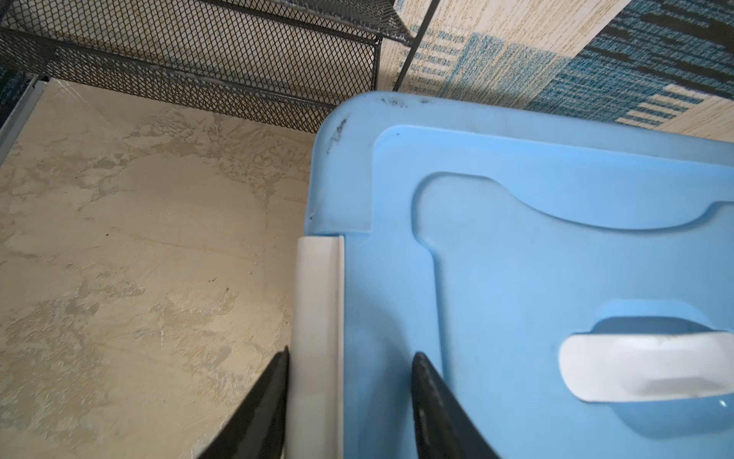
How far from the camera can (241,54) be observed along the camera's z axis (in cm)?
29.9

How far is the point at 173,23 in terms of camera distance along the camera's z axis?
278mm

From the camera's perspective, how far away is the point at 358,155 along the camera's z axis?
111 mm

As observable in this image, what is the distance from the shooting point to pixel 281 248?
0.275 meters

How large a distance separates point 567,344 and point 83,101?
1.520ft

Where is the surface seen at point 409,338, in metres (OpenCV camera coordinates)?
(0.021, 0.041, 0.095)

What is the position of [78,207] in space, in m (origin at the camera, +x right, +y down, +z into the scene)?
(-0.269, -0.013, 0.252)

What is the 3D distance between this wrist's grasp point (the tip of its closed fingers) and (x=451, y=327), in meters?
0.042

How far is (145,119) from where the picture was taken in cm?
29.2

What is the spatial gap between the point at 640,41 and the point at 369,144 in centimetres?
38.2

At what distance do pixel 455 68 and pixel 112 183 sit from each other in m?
0.407

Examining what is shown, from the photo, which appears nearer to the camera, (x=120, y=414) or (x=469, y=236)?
(x=469, y=236)

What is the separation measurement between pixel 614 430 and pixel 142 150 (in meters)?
0.406

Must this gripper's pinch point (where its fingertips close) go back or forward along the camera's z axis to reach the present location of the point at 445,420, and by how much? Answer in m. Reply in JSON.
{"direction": "back", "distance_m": 0.029}

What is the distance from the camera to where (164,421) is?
0.215 meters

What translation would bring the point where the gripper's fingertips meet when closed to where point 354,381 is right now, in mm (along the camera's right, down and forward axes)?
(2, -1, -9)

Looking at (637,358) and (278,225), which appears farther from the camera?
(278,225)

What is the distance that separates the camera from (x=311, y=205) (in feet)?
0.344

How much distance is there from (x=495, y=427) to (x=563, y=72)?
15.44 inches

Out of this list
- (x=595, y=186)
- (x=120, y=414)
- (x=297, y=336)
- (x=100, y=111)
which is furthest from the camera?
(x=100, y=111)

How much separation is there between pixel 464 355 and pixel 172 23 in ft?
1.272

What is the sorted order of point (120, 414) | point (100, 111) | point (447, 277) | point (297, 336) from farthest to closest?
point (100, 111), point (120, 414), point (447, 277), point (297, 336)

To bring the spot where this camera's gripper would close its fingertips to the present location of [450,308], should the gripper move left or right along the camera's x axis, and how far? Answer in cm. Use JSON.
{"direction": "right", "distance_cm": 4.0}

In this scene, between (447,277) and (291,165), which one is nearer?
(447,277)

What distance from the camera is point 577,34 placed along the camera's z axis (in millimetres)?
278

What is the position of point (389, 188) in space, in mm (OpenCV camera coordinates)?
(16, -14, 114)

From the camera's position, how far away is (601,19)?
26.5cm
